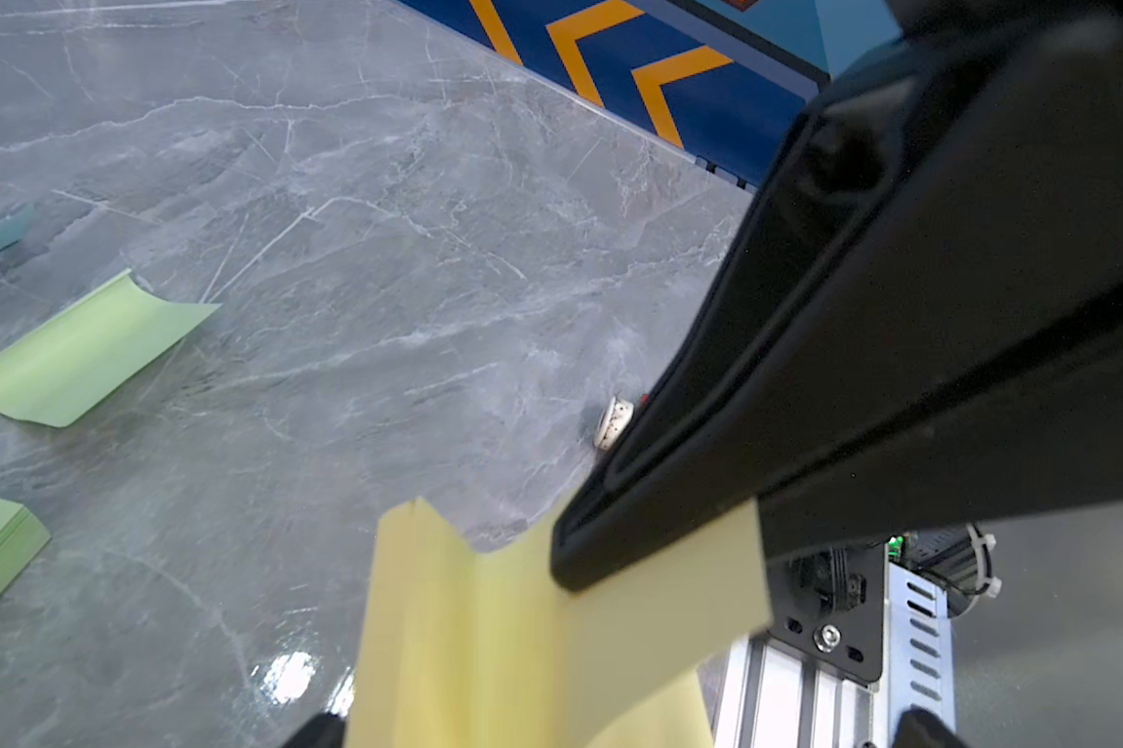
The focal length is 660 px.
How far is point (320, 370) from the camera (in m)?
0.328
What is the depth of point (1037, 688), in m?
0.369
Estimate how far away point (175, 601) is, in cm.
25.6
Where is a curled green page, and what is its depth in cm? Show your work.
Position in the image: (97, 343)
Edge pixels: (65, 310), (116, 388)
Size in pixels = sqrt((116 - 65)^2 + (388 - 310)^2) = 93 px
True size ≈ 4.4 cm
Depth = focal length * true size / size in pixels = 660 * 4.4 / 93 = 31.2 cm
